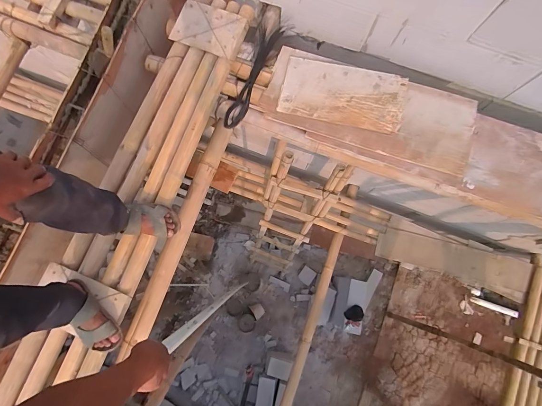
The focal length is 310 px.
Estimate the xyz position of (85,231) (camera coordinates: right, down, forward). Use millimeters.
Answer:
(-484, 73, 779)

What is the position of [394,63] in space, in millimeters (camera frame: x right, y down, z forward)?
(511, -581, 1327)

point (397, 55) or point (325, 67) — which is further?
point (397, 55)

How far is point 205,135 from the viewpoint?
2.766 metres

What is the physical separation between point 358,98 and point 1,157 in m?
1.041

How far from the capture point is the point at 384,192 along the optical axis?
9.055ft

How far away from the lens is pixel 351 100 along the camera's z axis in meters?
1.138

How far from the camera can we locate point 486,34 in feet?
3.599

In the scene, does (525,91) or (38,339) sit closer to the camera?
(38,339)

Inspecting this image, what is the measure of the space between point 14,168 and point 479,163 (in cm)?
133.8

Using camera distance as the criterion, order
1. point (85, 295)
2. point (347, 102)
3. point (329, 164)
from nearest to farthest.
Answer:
point (85, 295)
point (347, 102)
point (329, 164)

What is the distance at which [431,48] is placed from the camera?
1214 millimetres

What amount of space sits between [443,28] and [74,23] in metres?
1.419

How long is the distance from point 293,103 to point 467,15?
615 mm

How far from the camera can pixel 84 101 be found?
3.473ft

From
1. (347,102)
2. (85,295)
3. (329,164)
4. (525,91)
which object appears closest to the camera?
(85,295)

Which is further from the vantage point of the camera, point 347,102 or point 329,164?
point 329,164

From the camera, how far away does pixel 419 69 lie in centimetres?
133.1

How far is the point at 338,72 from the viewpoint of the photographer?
1.150 metres

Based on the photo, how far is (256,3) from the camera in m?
1.271

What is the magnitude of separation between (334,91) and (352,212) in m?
1.826

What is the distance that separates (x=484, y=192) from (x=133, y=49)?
1.387 m

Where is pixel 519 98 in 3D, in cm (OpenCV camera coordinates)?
(98.8, -41.9, 130.3)
